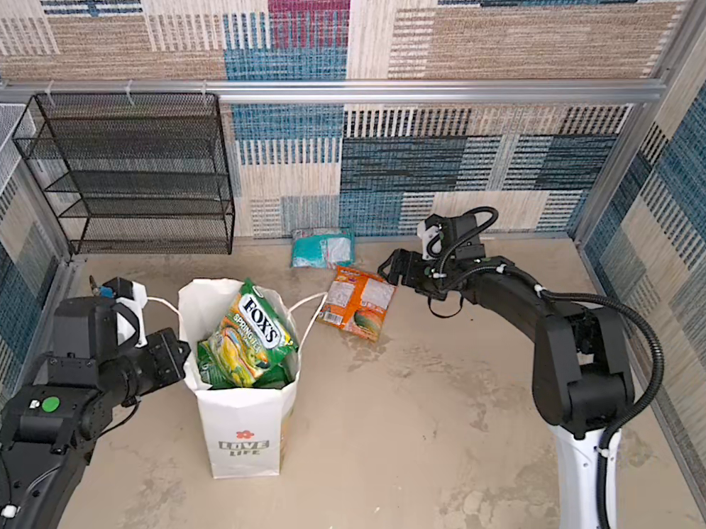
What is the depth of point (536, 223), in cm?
127.2
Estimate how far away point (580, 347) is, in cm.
65.8
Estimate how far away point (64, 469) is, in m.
0.47
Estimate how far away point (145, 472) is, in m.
0.89
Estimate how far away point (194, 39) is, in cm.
91.0
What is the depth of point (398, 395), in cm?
99.1
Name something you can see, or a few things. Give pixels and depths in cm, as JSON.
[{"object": "teal tissue pack", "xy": [307, 250], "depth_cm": 118.8}, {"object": "black wire shelf rack", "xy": [122, 173], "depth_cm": 112.5}]
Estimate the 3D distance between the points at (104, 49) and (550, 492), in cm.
105.2
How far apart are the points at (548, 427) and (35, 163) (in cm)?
104.2
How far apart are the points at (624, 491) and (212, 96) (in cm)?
96.2
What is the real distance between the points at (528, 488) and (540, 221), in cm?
65.2
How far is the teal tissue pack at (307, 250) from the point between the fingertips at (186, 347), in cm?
49.9
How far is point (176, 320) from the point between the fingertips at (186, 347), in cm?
4.4
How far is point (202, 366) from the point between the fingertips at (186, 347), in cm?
11.1
